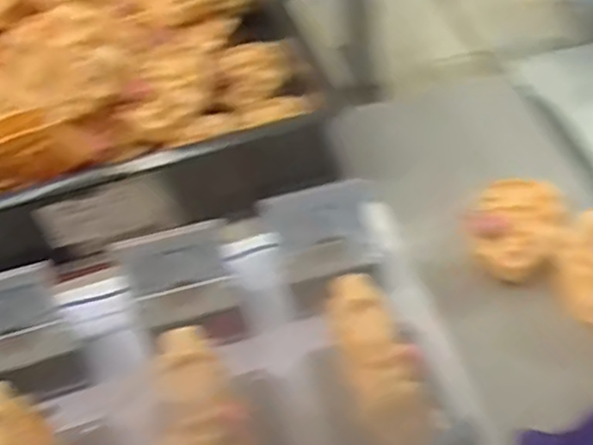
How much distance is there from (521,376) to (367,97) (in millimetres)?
361

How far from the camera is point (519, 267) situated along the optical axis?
1.614ft

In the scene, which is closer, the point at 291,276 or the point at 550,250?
the point at 291,276

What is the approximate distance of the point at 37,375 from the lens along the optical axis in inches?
16.31

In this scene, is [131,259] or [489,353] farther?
[489,353]

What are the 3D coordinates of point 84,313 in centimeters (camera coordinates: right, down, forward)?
(-13.8, 6.2, 45.7)

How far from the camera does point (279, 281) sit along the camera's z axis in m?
0.42

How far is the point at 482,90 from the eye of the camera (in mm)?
693

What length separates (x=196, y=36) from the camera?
29.54 inches

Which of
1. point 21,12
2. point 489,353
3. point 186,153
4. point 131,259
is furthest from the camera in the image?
point 21,12

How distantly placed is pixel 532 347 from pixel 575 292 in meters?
0.05

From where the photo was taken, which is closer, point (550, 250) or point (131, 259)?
point (131, 259)

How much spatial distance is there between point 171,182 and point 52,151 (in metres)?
0.11

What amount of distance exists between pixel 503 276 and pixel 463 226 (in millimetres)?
55

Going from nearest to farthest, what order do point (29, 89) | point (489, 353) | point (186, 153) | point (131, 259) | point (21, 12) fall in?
point (131, 259) → point (489, 353) → point (186, 153) → point (29, 89) → point (21, 12)

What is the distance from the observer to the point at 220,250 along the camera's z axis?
1.356ft

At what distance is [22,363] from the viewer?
409mm

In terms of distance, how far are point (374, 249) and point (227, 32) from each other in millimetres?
404

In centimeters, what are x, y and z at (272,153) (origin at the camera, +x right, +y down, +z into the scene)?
(-1.8, -5.7, 58.0)

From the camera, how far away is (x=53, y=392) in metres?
0.42

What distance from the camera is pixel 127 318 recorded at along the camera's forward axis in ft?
1.52

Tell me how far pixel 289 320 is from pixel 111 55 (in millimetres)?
342

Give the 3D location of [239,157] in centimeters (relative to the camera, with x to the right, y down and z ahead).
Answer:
(-4.4, -5.2, 56.5)
